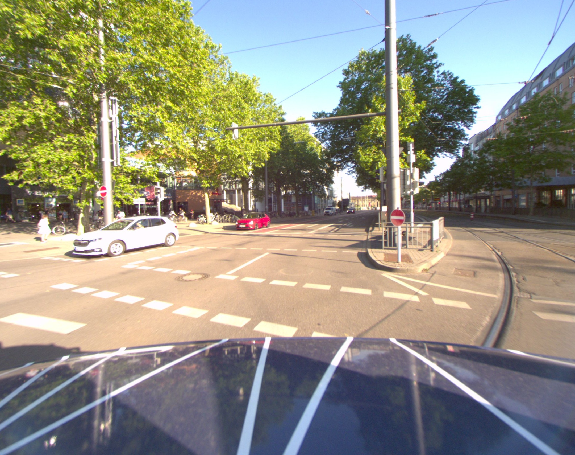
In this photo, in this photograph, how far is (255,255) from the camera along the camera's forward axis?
8828mm

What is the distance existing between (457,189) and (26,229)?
241 feet

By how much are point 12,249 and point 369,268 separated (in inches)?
642

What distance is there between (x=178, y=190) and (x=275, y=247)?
168 feet

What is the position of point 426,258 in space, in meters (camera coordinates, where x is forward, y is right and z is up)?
(7.85, 4.18, -0.92)

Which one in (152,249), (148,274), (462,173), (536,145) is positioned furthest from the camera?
(462,173)

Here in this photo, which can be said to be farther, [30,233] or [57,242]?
[30,233]

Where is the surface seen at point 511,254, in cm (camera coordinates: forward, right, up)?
(962, 808, -94)

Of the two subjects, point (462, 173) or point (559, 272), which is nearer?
point (559, 272)

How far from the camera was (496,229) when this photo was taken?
19.9 metres

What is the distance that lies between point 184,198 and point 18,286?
53.2 meters

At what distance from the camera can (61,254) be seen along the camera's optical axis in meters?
9.83

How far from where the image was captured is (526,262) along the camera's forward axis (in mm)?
8167

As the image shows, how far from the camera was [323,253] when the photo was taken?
9.68 metres

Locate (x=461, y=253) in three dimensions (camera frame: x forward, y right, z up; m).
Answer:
(9.65, 6.40, -0.94)

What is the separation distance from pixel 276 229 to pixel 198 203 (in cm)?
4027

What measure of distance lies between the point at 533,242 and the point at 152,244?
17.9 meters

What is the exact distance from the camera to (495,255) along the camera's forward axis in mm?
9345

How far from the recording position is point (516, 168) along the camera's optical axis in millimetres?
28499

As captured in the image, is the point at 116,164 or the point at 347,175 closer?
the point at 116,164

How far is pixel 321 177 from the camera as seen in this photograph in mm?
45781

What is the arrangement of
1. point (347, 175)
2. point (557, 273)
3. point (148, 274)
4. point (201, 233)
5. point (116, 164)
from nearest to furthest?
1. point (148, 274)
2. point (557, 273)
3. point (116, 164)
4. point (201, 233)
5. point (347, 175)

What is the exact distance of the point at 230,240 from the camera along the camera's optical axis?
13624mm
